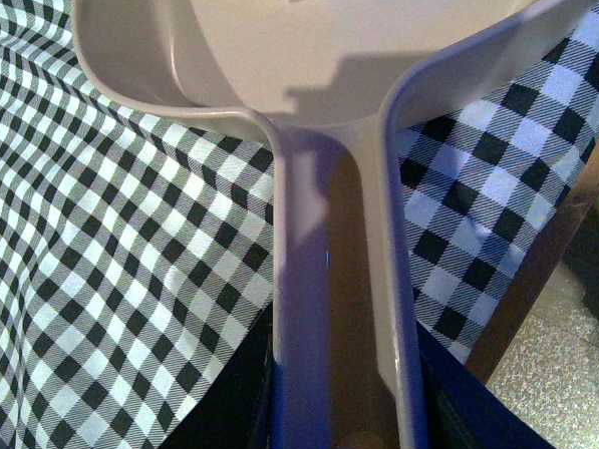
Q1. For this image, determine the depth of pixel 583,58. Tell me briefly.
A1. About 13.8cm from the camera.

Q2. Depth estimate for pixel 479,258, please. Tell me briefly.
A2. Pixel 479,258 sits about 14.6cm away.

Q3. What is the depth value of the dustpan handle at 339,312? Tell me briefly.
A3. It's about 9.2cm away.

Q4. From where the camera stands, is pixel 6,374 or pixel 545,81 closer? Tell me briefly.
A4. Pixel 545,81 is closer.

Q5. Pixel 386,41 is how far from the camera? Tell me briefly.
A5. Estimated at 17.0cm.

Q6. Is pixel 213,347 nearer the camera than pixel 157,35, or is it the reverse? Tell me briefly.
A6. Pixel 213,347, it seems.

